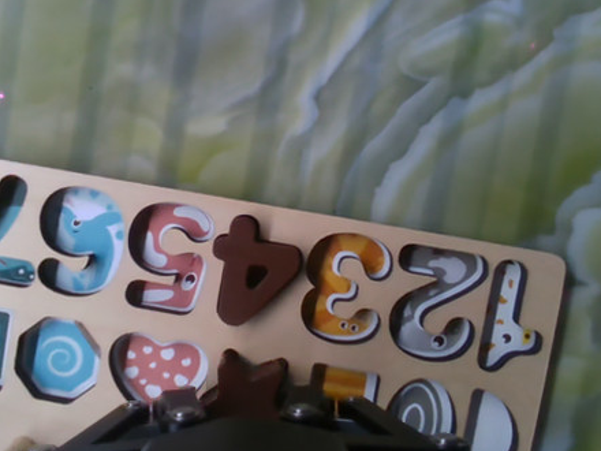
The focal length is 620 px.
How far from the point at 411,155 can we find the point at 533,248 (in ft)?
0.215

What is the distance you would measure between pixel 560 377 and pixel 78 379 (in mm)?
212

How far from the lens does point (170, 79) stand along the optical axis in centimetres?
26.9

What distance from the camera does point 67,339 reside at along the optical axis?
270 mm

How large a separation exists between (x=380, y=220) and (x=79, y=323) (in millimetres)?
141

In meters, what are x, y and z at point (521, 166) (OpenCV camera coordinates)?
(0.094, -0.025, 0.273)

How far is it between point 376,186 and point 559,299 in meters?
0.090

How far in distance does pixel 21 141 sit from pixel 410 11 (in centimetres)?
18.0

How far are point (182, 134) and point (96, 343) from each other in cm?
10.1

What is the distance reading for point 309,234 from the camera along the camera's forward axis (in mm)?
267

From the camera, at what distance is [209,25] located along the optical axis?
10.56 inches

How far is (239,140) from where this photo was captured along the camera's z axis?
0.890 ft

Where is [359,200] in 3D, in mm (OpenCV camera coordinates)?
(26, -11, 273)

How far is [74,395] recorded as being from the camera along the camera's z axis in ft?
0.895

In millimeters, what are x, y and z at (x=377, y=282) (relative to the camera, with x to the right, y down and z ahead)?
(33, 24, 268)

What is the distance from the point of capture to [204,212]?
0.877ft

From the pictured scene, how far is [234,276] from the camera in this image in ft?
0.855

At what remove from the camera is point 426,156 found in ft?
0.895
